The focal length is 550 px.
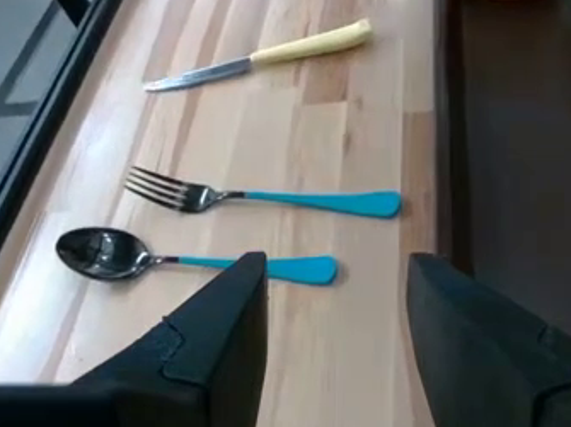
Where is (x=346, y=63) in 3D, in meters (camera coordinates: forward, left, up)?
(0.456, -0.052, 0.126)

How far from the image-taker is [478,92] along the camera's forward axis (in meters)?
0.40

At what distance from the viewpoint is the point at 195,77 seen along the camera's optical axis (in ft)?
1.63

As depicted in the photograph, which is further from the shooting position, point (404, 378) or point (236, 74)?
point (236, 74)

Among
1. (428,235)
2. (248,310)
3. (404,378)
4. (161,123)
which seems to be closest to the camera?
(248,310)

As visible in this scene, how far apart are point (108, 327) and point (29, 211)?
14.7 centimetres

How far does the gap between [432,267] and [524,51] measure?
36.8cm

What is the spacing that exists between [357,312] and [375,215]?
68 millimetres

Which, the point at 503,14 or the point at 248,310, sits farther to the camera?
the point at 503,14

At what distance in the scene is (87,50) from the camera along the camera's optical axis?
1.850ft

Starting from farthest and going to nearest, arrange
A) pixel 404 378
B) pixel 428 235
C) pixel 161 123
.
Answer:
pixel 161 123, pixel 428 235, pixel 404 378

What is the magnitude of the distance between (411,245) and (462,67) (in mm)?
157

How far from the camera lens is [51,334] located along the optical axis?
383 mm

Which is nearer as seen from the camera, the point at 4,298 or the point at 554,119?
the point at 554,119

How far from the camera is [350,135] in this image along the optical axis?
1.348ft

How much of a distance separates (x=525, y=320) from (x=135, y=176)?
1.318ft

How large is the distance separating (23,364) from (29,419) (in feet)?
1.27

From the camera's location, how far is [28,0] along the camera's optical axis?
2.52 meters

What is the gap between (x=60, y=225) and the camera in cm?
43.9

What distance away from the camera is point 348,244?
35.9 centimetres

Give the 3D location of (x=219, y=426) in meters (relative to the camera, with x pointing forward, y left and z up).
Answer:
(0.068, 0.008, -0.026)

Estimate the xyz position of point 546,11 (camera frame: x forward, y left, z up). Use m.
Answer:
(0.422, -0.206, 0.160)

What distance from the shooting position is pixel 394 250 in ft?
1.14
